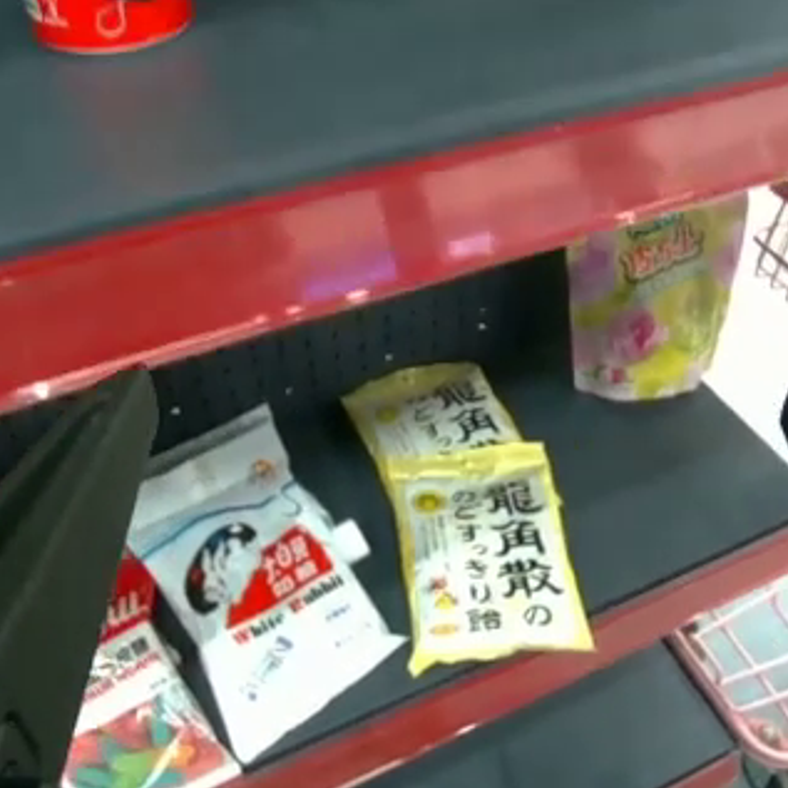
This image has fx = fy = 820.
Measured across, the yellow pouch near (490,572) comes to 4.8 in.
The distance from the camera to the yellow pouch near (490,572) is 23.7 in.
